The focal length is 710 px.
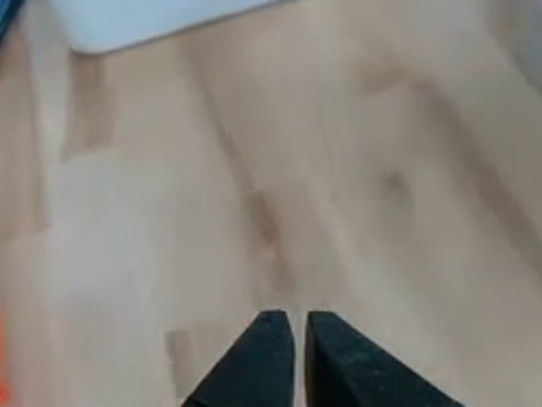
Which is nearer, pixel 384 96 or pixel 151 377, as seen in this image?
pixel 151 377

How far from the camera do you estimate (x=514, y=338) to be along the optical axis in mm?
290

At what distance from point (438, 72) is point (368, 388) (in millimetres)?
342

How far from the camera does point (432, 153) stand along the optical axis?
1.180 ft

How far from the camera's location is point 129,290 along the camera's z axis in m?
0.325

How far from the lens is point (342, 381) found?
79 mm

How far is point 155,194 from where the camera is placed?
14.26 inches

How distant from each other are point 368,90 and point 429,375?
17.2 cm

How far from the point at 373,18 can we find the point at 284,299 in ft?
0.669

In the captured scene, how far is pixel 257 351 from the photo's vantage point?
0.288 ft

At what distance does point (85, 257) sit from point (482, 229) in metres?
0.187

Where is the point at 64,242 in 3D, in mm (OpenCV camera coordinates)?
(-103, 20, 348)

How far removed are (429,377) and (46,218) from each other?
0.670 ft

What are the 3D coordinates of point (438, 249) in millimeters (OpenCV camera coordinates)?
(75, 21, 322)

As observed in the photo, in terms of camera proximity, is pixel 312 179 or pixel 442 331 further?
pixel 312 179

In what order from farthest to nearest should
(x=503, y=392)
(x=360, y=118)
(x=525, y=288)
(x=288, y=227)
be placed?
1. (x=360, y=118)
2. (x=288, y=227)
3. (x=525, y=288)
4. (x=503, y=392)

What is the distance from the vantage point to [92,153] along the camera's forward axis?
0.388 metres

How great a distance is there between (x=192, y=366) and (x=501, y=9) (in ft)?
0.920

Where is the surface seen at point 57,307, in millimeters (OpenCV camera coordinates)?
(-99, 48, 323)

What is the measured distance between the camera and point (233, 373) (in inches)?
3.21

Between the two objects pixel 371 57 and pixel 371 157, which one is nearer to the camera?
pixel 371 157

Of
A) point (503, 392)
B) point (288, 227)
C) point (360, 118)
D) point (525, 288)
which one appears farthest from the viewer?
point (360, 118)

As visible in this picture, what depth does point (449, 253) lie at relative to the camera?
32.0 centimetres
